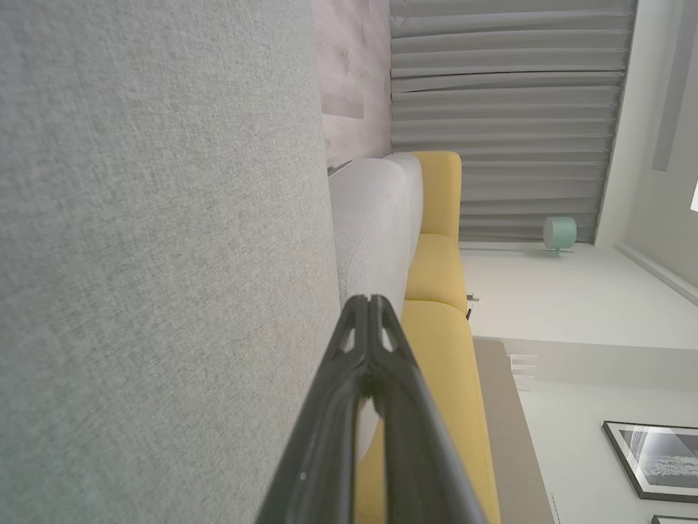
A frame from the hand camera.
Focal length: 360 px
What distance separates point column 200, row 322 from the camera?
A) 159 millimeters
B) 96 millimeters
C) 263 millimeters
A
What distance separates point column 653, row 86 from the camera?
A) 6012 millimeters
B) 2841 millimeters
B
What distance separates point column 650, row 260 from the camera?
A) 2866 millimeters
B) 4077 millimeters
A
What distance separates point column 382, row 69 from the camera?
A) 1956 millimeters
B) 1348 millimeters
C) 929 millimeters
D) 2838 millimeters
D
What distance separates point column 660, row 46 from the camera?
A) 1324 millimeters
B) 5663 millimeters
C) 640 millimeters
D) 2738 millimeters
D
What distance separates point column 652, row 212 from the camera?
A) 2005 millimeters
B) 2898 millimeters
B
